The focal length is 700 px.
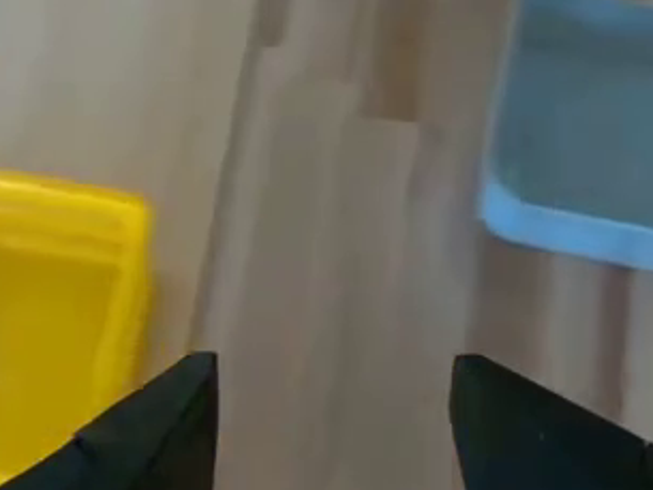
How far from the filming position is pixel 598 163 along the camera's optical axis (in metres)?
0.425

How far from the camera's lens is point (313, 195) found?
43.1 cm

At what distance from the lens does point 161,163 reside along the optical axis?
0.281 m

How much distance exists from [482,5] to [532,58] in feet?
0.163

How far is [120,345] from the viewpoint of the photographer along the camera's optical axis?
0.217 meters

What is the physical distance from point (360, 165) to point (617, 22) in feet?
0.551

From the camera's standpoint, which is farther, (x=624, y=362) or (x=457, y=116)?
(x=457, y=116)

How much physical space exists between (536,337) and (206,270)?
21.3 cm

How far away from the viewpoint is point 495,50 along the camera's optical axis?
451mm

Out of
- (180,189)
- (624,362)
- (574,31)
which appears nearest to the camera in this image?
(180,189)

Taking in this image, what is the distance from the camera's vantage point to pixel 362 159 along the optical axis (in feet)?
1.430

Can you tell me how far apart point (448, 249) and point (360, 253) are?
0.170 ft

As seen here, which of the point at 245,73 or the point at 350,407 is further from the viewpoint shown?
the point at 350,407

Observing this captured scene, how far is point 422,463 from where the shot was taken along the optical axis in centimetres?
38.3

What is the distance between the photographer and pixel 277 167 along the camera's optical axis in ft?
1.436

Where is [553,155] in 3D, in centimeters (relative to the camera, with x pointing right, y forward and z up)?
(13.6, 42.8, 5.4)

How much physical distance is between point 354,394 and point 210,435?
309mm

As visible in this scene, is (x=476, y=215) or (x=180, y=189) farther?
(x=476, y=215)

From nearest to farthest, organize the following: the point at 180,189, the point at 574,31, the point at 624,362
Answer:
the point at 180,189, the point at 624,362, the point at 574,31

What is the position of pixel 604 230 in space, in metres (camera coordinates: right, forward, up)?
(0.135, 0.345, 0.007)

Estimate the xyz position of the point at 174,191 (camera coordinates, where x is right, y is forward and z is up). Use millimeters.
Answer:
(-61, 278, 21)

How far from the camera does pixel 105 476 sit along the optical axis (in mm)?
64
